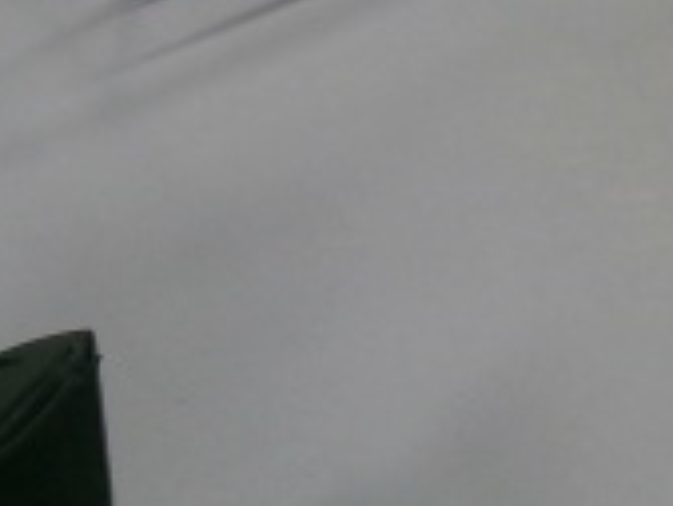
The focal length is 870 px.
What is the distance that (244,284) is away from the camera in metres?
0.18

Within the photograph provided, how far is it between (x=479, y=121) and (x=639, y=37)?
62mm

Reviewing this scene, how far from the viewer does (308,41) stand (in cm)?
23.3

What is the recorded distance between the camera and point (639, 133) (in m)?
0.22

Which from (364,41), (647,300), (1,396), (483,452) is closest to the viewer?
(1,396)

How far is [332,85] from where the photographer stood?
0.22 m

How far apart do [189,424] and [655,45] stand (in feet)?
0.55

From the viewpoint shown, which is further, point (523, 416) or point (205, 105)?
point (205, 105)

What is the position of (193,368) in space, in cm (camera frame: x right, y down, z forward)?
(-2.7, 2.2, 16.6)

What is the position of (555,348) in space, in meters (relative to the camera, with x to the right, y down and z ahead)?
(0.044, 0.019, 0.172)

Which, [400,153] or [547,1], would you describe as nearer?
[400,153]

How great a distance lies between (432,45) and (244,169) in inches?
2.67

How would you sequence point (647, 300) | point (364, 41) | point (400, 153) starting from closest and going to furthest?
point (647, 300)
point (400, 153)
point (364, 41)

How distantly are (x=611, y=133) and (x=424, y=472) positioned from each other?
0.11m

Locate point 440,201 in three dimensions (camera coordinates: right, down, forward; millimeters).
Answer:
(24, -11, 197)

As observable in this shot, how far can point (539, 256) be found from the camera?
188 millimetres

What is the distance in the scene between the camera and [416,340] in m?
0.17

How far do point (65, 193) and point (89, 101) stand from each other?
3.1 cm

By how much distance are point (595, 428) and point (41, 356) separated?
0.11 metres

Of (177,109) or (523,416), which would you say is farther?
(177,109)

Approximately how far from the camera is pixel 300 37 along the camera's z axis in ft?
0.77

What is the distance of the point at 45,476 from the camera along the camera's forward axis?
7.8 cm

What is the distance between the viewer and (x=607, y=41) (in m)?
0.24
